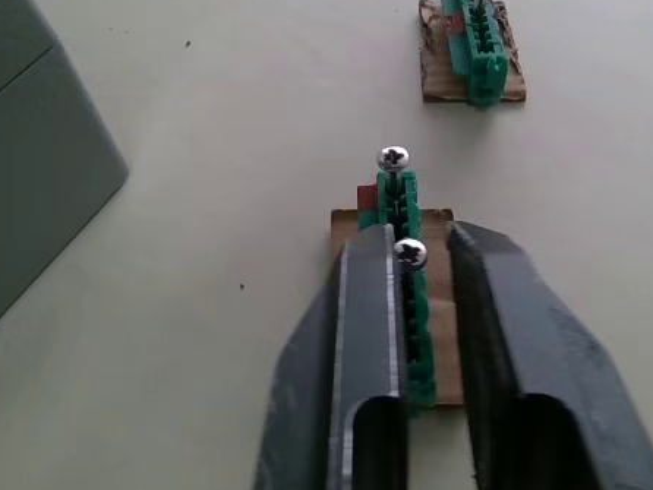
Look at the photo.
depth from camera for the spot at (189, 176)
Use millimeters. It's about 145 millimeters away.
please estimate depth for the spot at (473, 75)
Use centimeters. 14.0 centimeters or so.
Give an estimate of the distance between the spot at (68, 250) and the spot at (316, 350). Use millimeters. About 90 millimeters apart.
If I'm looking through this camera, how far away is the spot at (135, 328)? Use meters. It's roughly 0.128 meters from the lens.
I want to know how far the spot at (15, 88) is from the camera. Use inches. 4.2 inches or so.
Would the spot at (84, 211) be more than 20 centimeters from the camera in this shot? No
